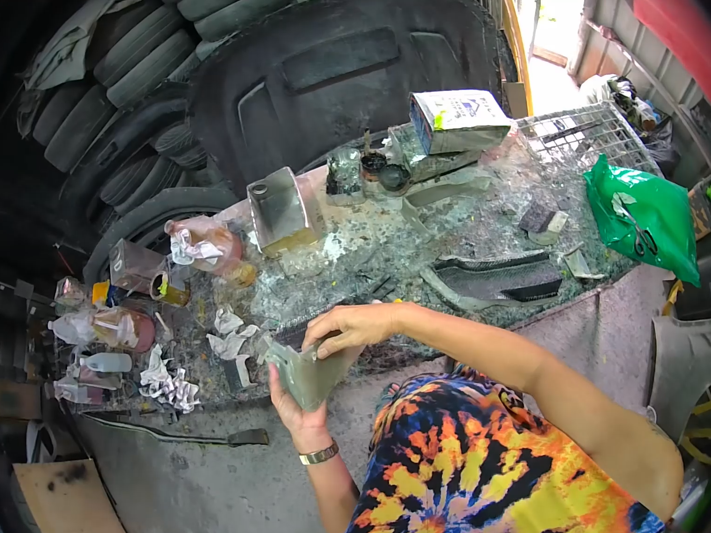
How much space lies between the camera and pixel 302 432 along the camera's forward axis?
1.181 feet

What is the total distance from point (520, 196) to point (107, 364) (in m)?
1.658

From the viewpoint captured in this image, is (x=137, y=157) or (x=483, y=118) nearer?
(x=483, y=118)

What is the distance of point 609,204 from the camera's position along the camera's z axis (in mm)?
619

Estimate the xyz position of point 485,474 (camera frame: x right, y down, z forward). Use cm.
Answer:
(12.1, 18.9, 19.1)

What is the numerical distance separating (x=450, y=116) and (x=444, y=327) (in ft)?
1.812

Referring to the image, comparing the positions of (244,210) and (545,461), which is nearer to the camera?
(545,461)

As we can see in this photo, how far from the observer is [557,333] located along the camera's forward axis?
4.122ft

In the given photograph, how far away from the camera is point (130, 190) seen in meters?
1.596

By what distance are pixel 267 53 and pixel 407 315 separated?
1380 millimetres

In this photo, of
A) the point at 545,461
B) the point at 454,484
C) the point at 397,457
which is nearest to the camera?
the point at 545,461

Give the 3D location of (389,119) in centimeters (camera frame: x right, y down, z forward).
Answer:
(19.6, -84.5, 148.4)

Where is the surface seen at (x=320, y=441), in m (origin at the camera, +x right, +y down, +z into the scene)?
(-0.050, 0.257, 0.362)

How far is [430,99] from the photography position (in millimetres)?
644

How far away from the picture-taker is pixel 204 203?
159.2 centimetres

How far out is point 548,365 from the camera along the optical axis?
0.915ft

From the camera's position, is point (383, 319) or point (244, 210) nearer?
point (383, 319)

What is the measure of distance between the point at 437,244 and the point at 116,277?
42.74 inches

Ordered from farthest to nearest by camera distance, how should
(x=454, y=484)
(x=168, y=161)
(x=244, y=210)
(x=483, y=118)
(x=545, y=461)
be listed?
(x=168, y=161) > (x=244, y=210) > (x=483, y=118) > (x=454, y=484) > (x=545, y=461)

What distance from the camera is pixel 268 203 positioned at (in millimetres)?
936

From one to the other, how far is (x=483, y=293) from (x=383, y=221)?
357 mm

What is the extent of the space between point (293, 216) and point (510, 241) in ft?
2.194

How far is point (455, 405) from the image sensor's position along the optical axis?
1.135ft
